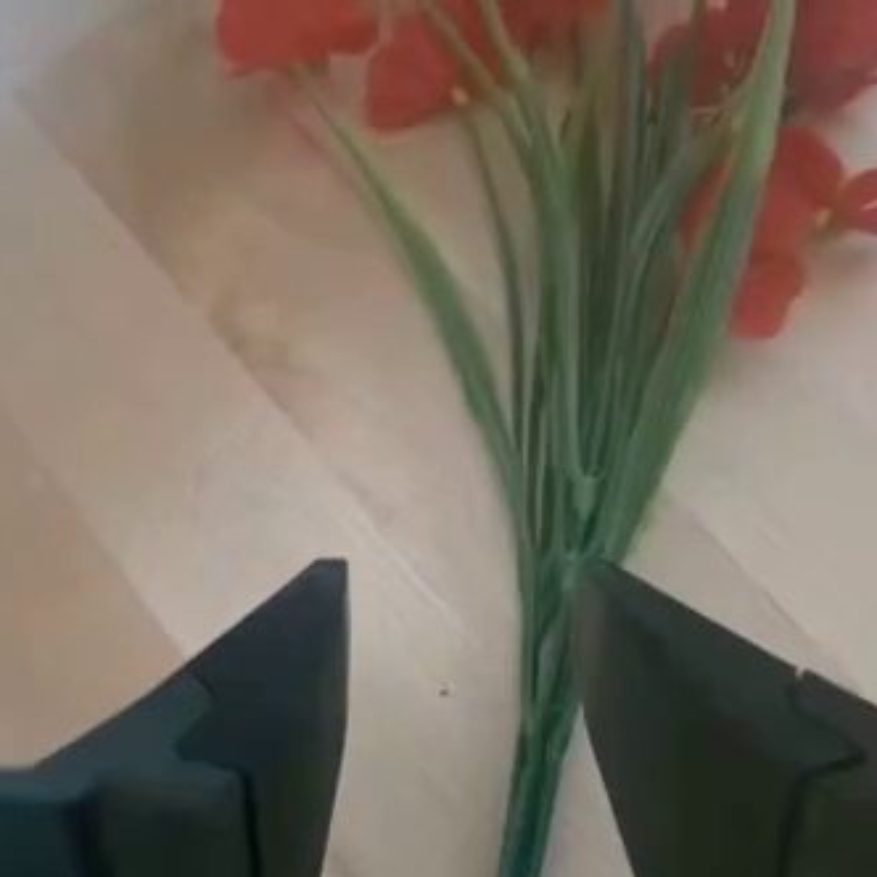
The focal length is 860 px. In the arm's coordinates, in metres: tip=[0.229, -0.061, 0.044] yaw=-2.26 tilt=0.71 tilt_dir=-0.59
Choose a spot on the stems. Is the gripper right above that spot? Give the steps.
Stems: at (540, 767)
Spot straight below the gripper: (451, 674)
Error right in the image ~ 0.016 m
Error up in the image ~ -0.018 m
Image right, in the arm's axes = (cos(yaw), sin(yaw)) = (cos(-2.26), sin(-2.26)) = (-0.636, -0.772)
Image up, in the arm's axes = (-sin(yaw), cos(yaw)) = (0.772, -0.636)
Move = error right * image right + error up * image up = 0.016 * (-0.636, -0.772) + (-0.018) * (0.772, -0.636) = (-0.024, -0.001) m
Goal = tip + move = (0.229, -0.061) + (-0.024, -0.001) = (0.205, -0.062) m
Distance to move = sqrt((-0.024)**2 + (-0.001)**2) = 0.024 m
Lined up (within 0.02 m)? 0.024 >= 0.02, so no
